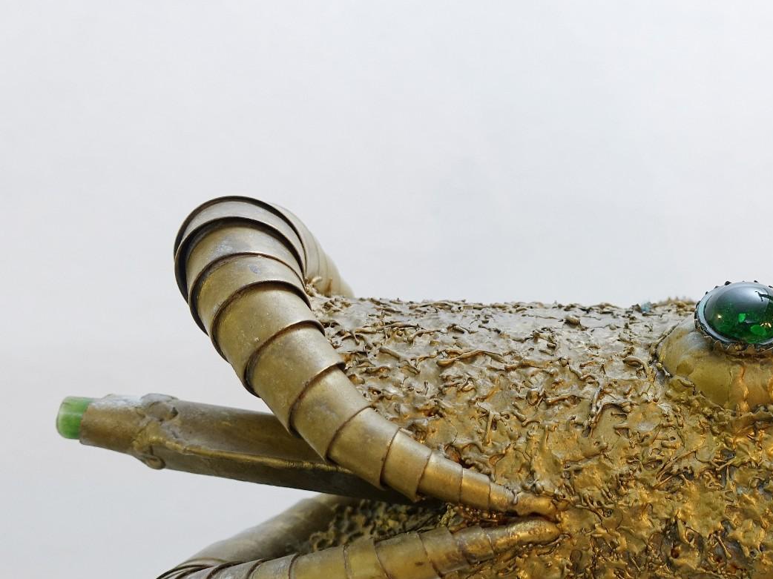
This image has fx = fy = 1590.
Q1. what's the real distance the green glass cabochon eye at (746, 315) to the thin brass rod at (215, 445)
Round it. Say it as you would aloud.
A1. fifteen centimetres

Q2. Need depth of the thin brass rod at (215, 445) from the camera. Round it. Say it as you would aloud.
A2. forty-six centimetres

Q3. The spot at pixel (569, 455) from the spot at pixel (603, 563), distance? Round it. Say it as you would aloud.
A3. three centimetres

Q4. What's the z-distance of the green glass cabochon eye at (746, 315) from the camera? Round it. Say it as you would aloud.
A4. forty-three centimetres

